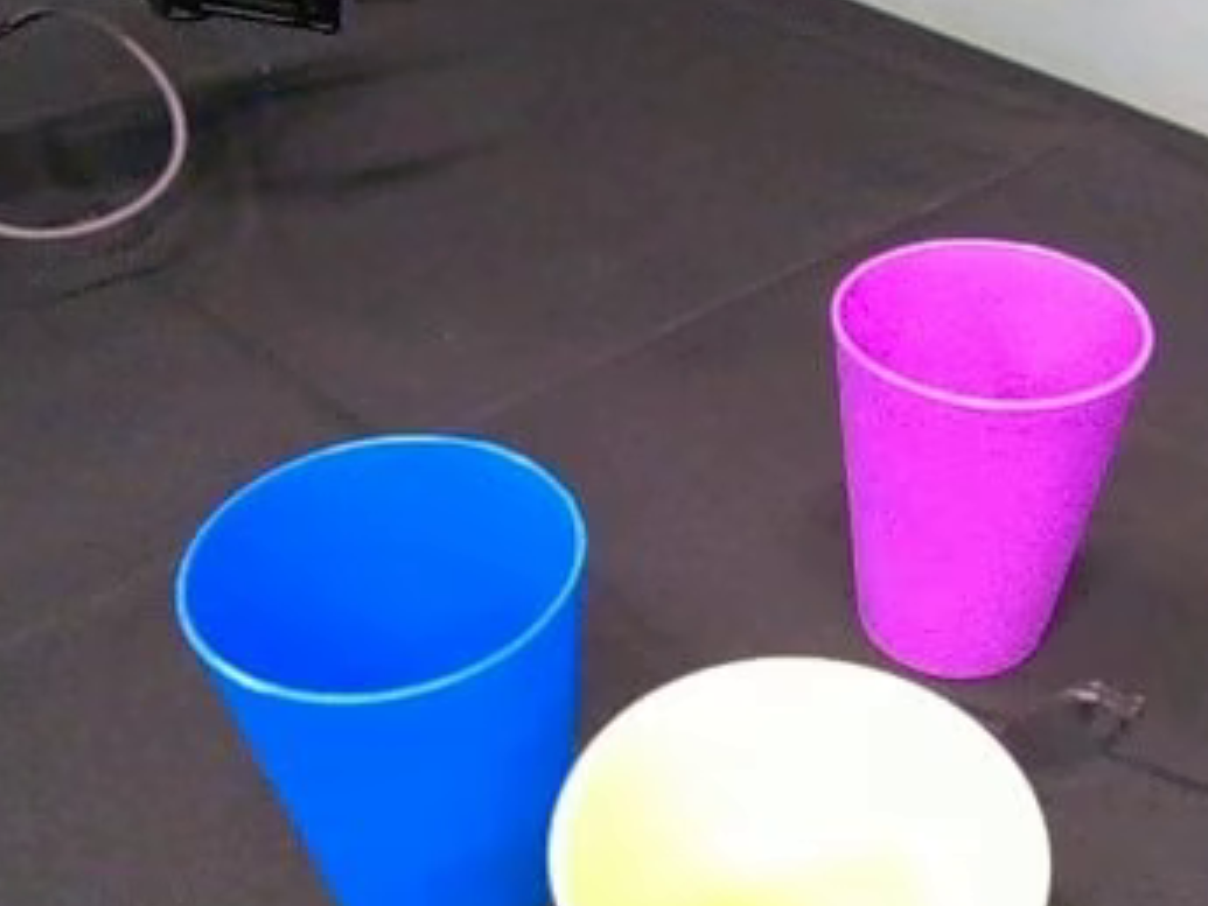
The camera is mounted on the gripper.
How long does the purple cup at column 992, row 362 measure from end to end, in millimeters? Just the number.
95

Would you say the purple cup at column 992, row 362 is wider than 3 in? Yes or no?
no

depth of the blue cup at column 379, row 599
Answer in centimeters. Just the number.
25.7

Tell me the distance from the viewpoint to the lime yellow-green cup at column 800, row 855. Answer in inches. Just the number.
8.3

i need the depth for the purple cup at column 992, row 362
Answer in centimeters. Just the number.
31.7

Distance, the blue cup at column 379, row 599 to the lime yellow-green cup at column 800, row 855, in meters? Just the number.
0.098

